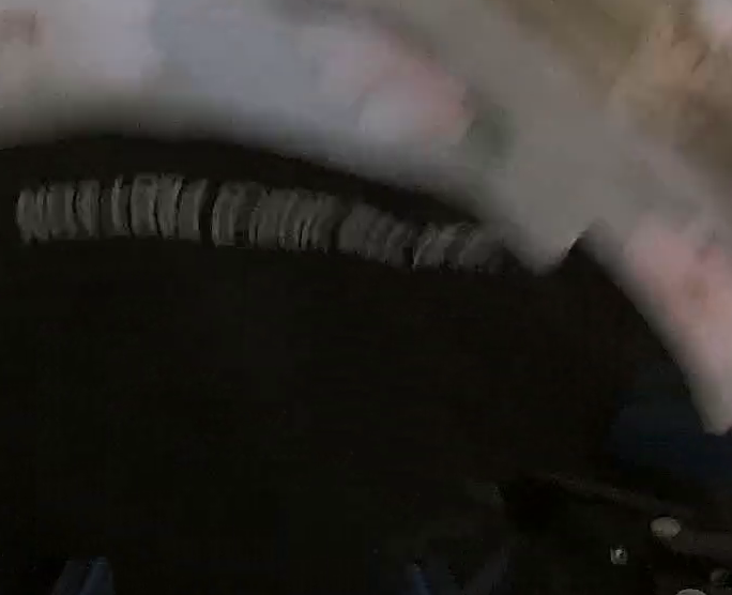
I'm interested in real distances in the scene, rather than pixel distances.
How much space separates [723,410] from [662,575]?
351 mm

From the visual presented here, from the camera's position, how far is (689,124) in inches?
35.10

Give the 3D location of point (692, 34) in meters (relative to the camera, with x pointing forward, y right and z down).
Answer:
(0.729, 0.424, -0.345)

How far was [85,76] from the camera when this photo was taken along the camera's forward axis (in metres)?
0.369

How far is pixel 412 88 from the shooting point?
543mm

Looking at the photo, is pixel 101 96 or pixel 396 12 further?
pixel 396 12

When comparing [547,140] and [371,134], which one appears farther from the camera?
[547,140]

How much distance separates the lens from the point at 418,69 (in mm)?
577

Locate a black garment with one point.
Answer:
(169,437)

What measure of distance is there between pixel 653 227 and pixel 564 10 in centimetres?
37.3

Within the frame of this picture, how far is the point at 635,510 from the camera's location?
200 millimetres

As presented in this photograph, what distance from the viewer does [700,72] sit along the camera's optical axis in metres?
0.796

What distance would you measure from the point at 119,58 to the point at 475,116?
0.305 m

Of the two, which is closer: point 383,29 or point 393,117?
point 393,117

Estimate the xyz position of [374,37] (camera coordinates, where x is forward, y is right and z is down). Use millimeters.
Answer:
(584, 14, -241)

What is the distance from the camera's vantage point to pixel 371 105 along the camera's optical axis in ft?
1.604

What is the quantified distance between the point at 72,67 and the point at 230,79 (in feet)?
0.353

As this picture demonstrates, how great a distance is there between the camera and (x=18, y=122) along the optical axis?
32.0 cm
